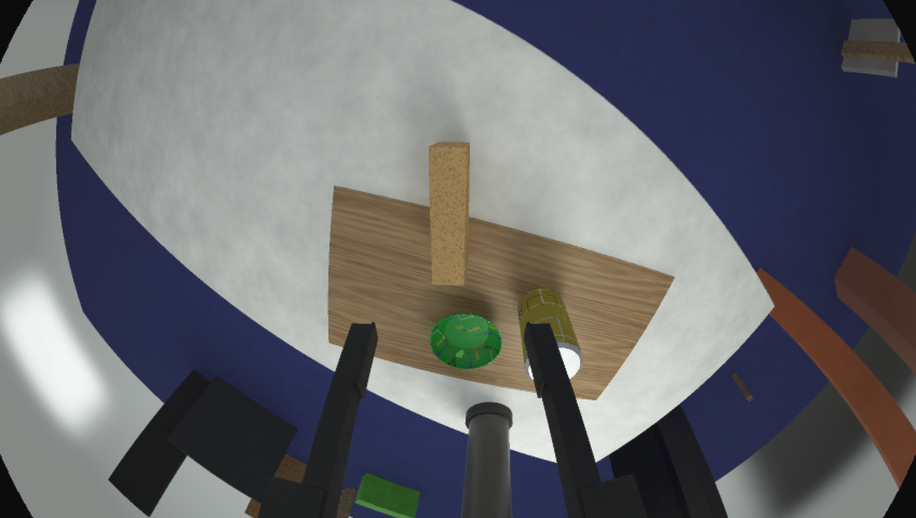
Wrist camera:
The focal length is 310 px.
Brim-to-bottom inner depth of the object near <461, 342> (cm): 2.6 cm
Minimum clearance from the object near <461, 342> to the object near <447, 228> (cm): 6.3 cm
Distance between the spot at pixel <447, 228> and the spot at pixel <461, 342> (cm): 21.2 cm
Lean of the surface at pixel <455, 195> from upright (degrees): 90 degrees
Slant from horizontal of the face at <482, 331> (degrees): 2 degrees
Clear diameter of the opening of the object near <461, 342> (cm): 10.0 cm
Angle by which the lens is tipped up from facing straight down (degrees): 26 degrees
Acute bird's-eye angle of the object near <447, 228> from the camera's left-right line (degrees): 90 degrees
